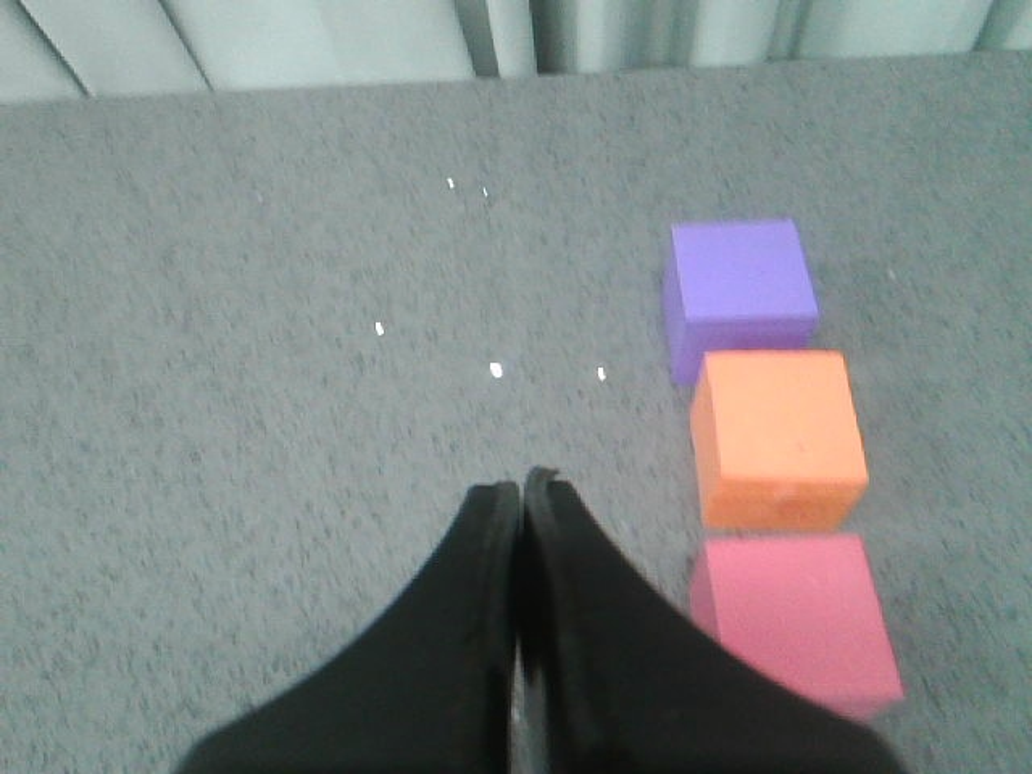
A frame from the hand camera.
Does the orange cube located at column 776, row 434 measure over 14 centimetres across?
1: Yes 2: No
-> 2
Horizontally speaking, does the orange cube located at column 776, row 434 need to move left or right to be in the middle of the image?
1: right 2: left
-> 2
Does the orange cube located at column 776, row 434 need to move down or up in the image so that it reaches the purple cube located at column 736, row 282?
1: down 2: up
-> 2
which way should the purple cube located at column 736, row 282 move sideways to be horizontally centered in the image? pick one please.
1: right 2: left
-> 2
